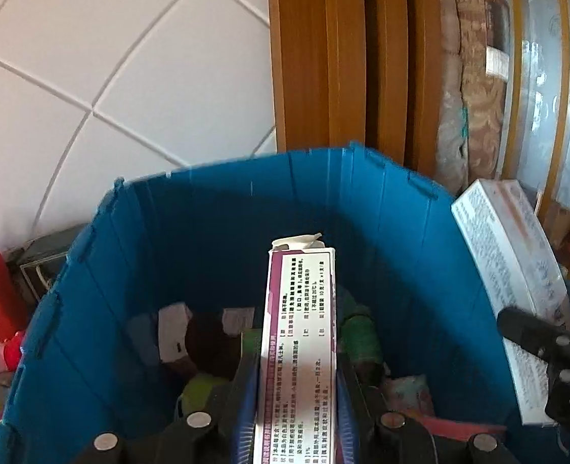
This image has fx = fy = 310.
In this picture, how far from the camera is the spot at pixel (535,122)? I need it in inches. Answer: Roughly 36.2 in.
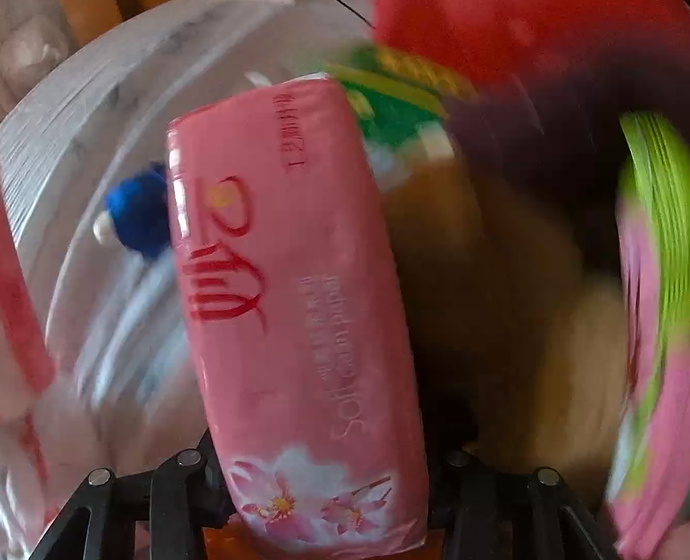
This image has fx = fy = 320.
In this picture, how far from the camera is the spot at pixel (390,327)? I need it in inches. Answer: Roughly 2.4 in.
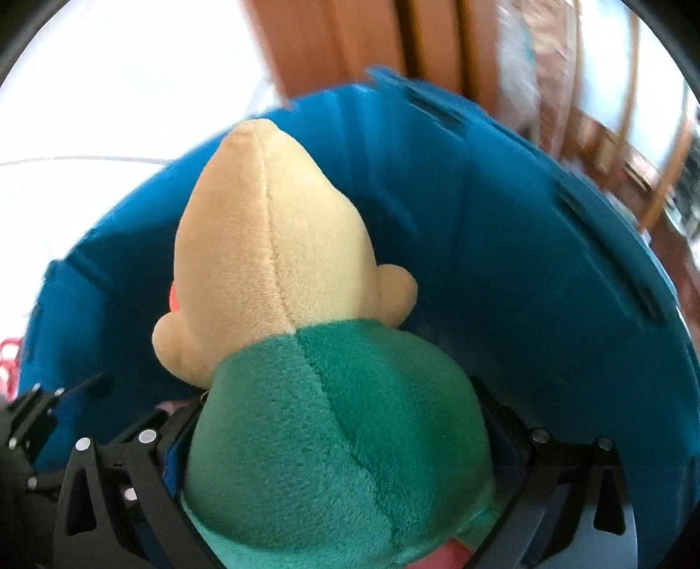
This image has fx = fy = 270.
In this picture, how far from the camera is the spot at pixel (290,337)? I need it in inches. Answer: Roughly 2.9 in.
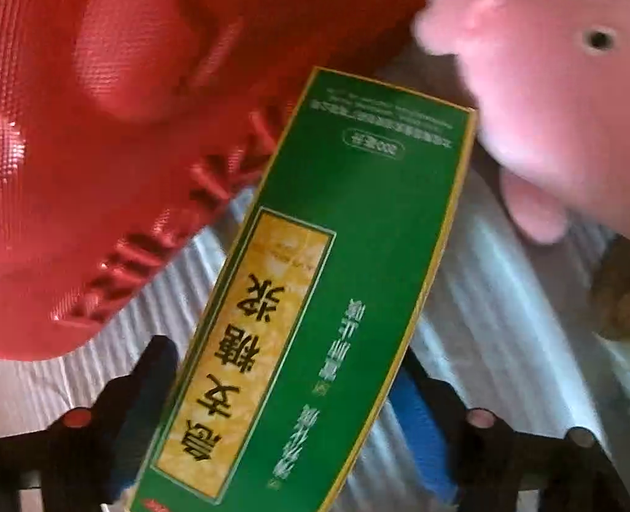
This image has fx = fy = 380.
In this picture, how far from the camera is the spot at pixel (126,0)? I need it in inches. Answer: Roughly 2.2 in.
